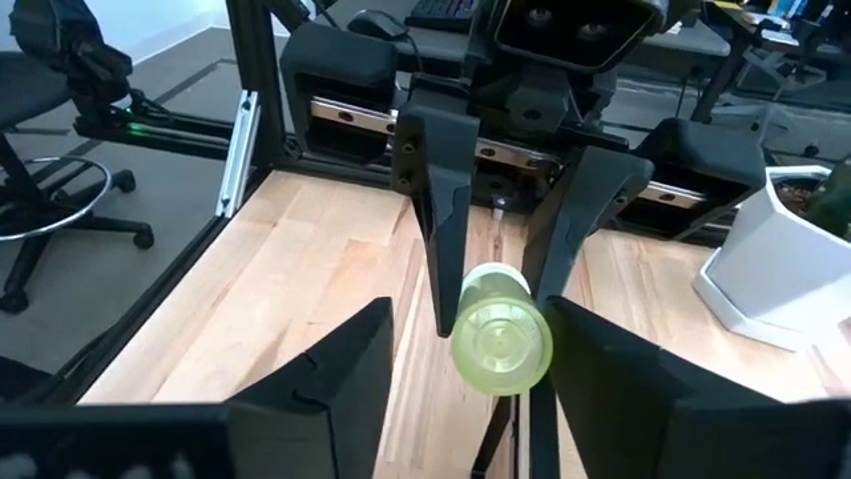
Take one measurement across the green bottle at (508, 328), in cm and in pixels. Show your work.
Actual span ≈ 1.9 cm
Endpoints: (454, 328), (548, 328)
Apparent span = 548 − 454 = 94 px
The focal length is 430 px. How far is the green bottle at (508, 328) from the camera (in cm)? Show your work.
Depth = focal length × actual span ÷ apparent span = 430 × 1.9 ÷ 94 = 8.7 cm
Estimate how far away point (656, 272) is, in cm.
50.3
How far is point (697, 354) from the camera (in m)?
0.42
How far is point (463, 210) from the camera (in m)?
0.14
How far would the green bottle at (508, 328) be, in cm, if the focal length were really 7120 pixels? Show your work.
Depth = focal length × actual span ÷ apparent span = 7120 × 1.9 ÷ 94 = 143.9 cm
